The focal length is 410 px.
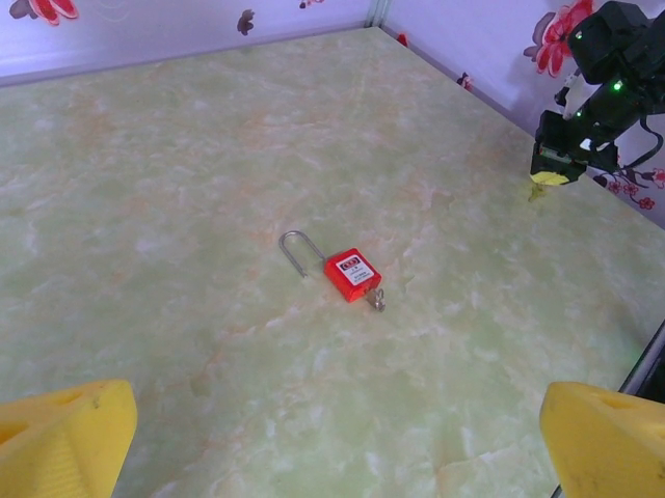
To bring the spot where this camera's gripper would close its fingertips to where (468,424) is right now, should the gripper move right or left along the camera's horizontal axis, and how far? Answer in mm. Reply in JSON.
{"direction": "right", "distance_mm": 117}

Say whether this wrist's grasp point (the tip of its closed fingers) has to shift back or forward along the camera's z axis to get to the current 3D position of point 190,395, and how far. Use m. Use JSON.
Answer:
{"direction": "forward", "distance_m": 0.226}

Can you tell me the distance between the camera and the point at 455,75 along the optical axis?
0.803 metres

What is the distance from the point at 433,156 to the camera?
0.597 m

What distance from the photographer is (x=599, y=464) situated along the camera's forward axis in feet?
0.246

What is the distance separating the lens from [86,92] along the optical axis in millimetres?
523

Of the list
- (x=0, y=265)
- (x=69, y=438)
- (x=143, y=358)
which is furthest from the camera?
(x=0, y=265)

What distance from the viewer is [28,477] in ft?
0.208

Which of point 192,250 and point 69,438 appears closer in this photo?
point 69,438

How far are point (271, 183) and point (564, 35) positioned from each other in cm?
53.3

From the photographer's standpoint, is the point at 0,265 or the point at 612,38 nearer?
the point at 0,265

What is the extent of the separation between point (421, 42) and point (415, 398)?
73.6cm

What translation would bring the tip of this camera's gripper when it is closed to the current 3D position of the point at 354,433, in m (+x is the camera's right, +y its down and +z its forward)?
(0.017, 0.120, 0.235)

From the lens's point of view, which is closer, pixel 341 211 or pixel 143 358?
pixel 143 358

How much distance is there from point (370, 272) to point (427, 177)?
0.706ft

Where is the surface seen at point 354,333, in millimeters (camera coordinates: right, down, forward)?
(21, 81, 388)

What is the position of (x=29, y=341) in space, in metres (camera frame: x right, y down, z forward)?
(-0.241, 0.074, 0.321)

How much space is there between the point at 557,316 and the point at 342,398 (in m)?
0.271

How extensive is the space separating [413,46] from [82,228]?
73.2 cm

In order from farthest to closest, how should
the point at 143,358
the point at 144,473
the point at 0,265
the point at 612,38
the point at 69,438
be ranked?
the point at 612,38, the point at 0,265, the point at 143,358, the point at 144,473, the point at 69,438

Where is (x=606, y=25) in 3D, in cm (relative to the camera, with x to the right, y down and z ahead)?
(30.1, -24.6, 44.5)

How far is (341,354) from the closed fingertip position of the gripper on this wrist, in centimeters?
28.4

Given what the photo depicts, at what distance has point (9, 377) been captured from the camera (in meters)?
0.303

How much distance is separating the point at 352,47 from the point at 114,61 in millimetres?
410

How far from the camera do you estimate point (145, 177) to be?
454 mm

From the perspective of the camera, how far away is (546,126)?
523mm

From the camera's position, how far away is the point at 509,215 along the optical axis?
549 millimetres
